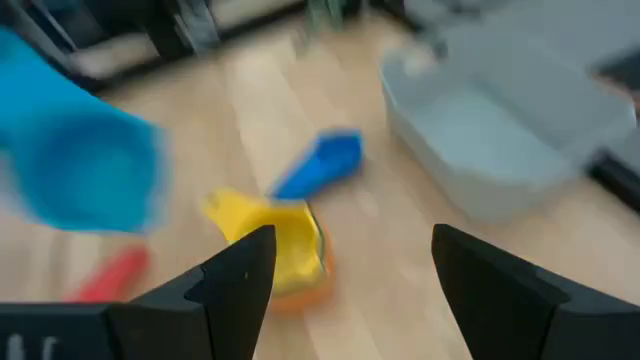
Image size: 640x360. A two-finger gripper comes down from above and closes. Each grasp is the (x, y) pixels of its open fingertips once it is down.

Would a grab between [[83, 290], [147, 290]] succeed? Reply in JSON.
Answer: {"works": true}

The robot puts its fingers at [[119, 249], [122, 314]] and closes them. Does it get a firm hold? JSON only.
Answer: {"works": false, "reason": "slips"}

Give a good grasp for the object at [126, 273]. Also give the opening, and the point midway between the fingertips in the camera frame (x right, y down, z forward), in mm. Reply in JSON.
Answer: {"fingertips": [[88, 299], [134, 300]], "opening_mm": 55, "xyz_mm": [-210, 118, 320]}

